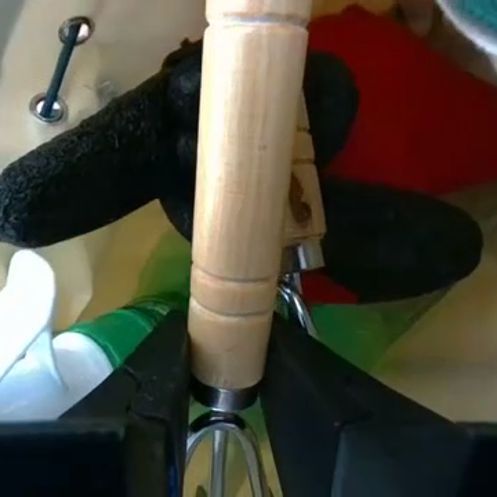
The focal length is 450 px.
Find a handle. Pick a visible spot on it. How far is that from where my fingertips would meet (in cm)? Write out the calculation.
Where the fingertips would meet: at (224, 330), depth: about 11.0 cm
Handle: at (254, 35), depth: about 7.0 cm
Ahead = object depth - fingertip depth = 7.0 - 11.0 = -4.0 cm
Right of the fingertips: about 0.1 cm
Down from the fingertips: about -5.3 cm
Total distance = sqrt(ahead^2 + right^2 + down^2) = sqrt((-4.0)^2 + 0.1^2 + (-5.3)^2) = 6.6 cm
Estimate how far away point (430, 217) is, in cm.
12.1
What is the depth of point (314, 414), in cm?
6.7
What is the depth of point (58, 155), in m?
0.104
